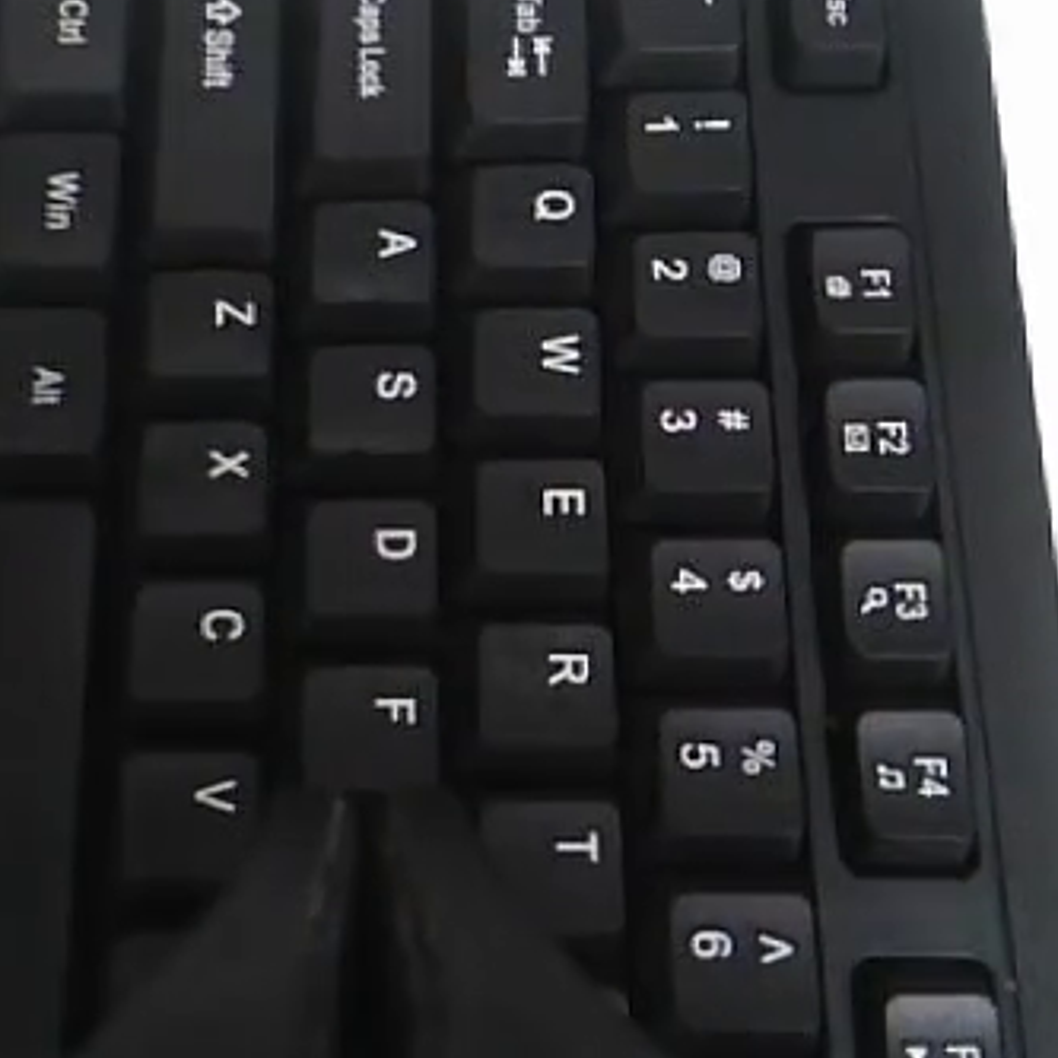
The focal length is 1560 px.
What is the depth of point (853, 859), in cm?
16.3
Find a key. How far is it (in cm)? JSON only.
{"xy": [223, 46], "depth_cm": 19.3}
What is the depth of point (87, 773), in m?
0.167
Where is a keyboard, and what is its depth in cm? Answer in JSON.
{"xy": [392, 363], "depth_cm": 17.9}
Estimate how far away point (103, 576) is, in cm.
17.4
